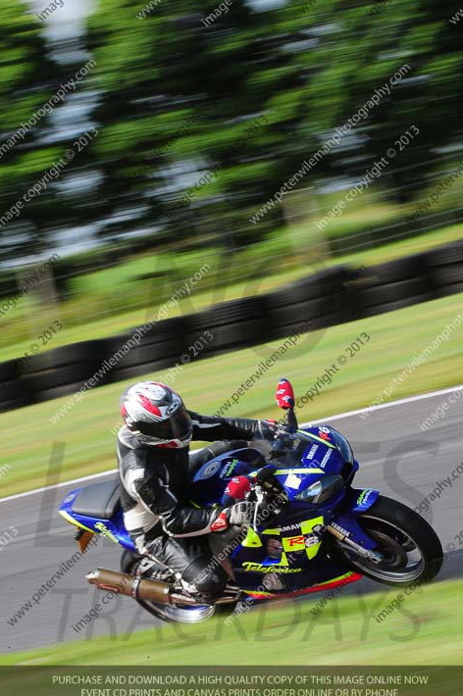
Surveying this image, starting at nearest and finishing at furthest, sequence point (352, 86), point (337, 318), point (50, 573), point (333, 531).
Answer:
point (333, 531) < point (50, 573) < point (337, 318) < point (352, 86)

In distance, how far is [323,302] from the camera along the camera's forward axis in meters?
26.2

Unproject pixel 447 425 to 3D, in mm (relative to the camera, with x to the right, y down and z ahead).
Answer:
(1863, 672, 17122)

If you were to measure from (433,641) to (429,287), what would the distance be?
17.3 metres

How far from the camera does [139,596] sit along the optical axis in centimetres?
1191

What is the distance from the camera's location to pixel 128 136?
45.4 metres

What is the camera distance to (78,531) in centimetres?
1222

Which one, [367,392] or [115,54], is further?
[115,54]

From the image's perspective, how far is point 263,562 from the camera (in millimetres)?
11406

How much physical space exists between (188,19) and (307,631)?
35.8m

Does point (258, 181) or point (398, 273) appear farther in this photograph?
point (258, 181)

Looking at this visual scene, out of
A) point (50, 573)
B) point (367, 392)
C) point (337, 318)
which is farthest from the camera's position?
point (337, 318)

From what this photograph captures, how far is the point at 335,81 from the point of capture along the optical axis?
4383cm

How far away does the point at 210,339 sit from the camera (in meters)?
26.3

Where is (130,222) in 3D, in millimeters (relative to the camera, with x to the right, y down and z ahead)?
(-2329, -2920, 46054)

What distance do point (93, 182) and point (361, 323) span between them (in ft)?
67.0

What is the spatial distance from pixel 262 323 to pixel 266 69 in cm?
2053

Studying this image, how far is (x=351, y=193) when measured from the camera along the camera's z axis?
43560 mm

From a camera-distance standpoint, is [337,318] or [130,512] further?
[337,318]

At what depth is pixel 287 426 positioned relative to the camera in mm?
11338

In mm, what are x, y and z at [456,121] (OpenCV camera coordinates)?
(5095, -5139, 44943)

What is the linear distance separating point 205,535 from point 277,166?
33.8 metres

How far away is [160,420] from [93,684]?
1639mm
